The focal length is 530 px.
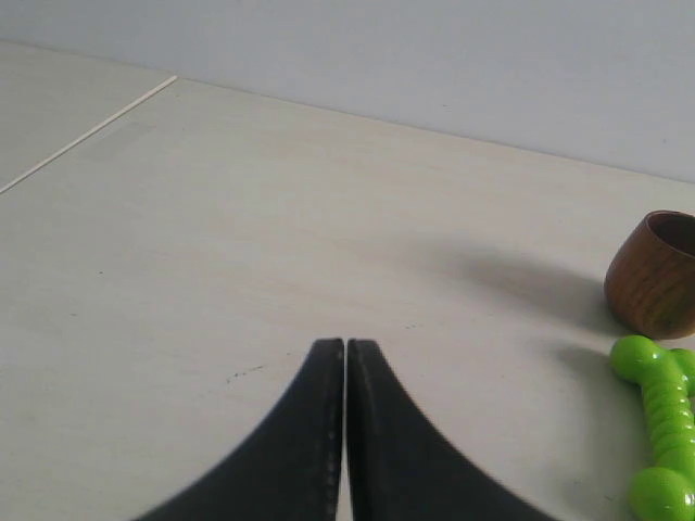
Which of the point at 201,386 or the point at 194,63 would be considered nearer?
the point at 201,386

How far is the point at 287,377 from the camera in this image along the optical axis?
0.330 m

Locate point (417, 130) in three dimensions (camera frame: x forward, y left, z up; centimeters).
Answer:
(66.8, -9.0, 13.2)

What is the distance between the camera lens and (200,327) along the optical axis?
355 mm

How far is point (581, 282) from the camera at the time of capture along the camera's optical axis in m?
0.447

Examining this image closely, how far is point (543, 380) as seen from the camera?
354 mm

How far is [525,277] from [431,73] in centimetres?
30.5

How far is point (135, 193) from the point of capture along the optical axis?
0.476 metres

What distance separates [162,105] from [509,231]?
1.386ft

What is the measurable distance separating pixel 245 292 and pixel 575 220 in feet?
1.100

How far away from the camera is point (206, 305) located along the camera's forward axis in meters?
0.372

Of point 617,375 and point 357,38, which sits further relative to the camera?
point 357,38

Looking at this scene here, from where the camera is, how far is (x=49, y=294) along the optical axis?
0.364 m

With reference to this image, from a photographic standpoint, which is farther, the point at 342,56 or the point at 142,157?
the point at 342,56

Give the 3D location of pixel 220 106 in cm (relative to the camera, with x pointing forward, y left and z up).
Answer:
(65.4, 15.2, 15.8)

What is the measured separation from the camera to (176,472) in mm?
273

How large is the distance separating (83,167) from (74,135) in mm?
71

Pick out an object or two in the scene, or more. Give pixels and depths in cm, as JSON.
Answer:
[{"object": "wooden cup", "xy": [654, 275], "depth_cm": 37.9}, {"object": "green bone toy", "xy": [658, 428], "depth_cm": 31.0}]
